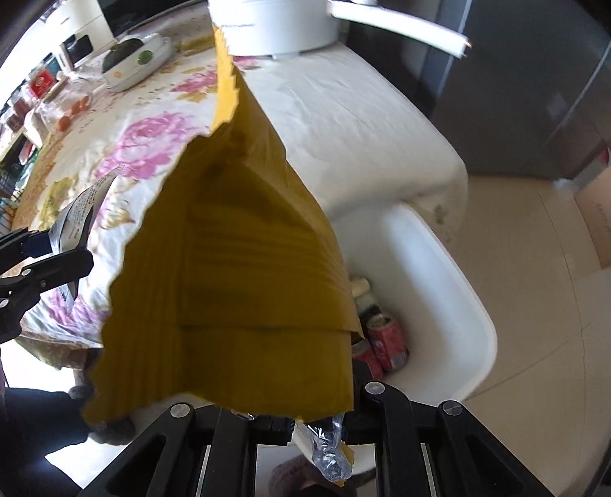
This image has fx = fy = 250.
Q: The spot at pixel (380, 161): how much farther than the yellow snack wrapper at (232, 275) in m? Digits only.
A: 0.159
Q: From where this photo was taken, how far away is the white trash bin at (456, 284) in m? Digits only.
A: 0.220
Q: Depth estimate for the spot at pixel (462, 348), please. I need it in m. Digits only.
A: 0.234
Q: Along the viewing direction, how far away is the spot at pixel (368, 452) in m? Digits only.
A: 0.169
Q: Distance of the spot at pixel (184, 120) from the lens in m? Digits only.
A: 0.266
